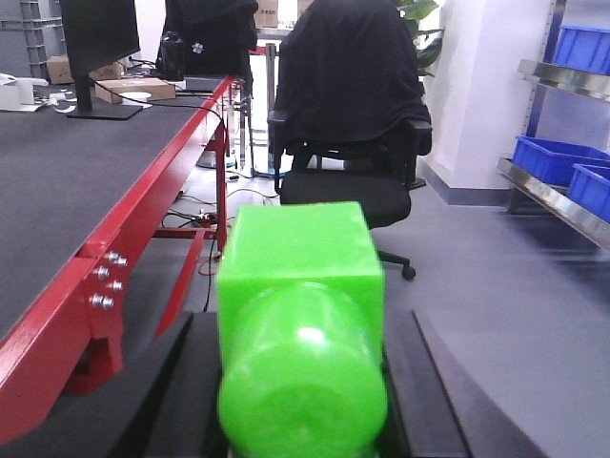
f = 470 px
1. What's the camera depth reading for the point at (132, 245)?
0.83 meters
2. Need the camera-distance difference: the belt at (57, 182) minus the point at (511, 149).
-1.74 meters
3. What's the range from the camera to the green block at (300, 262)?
0.09 meters
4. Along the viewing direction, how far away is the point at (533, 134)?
2.58 meters
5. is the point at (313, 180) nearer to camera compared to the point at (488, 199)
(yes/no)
yes
